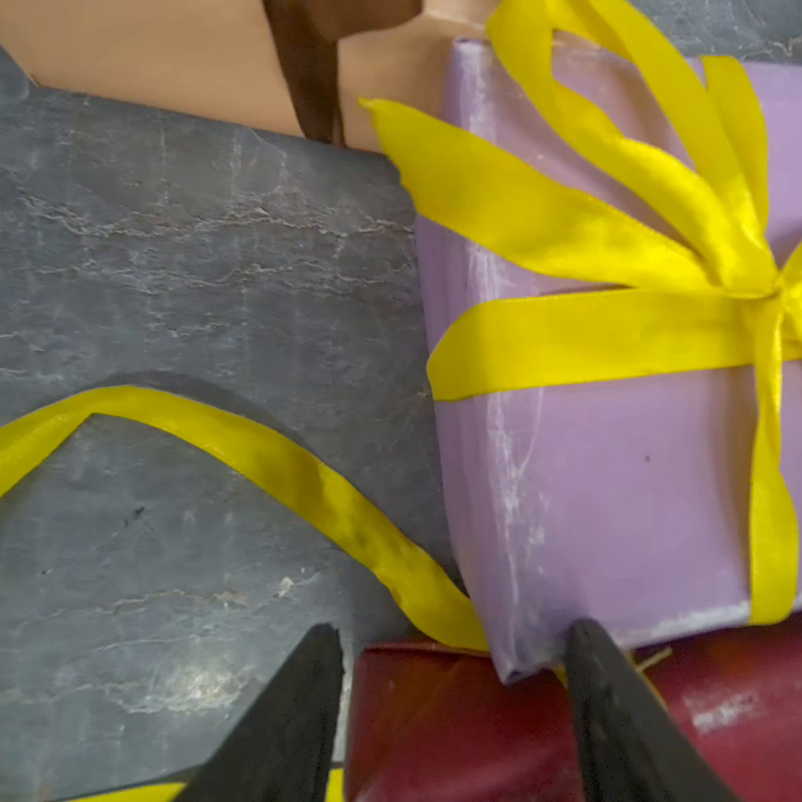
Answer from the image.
If I wanted my jaws lined up with the yellow ribbon located at x=707, y=307, how far would I slide sideways? In cm, please.
=> 6.0 centimetres to the right
9 centimetres forward along the gripper axis — would that still leave it short of the yellow ribbon located at x=707, y=307? Answer yes or no.
=> no
what's the side-to-side gap from the fingers to the lilac box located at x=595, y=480
In cm, please.
=> 3.3 centimetres to the right
To have my jaws aim straight at the lilac box, which way in my camera view: up or down?
=> up
Find the distance between the lilac box and the camera. In cm, please.
=> approx. 9.7 centimetres
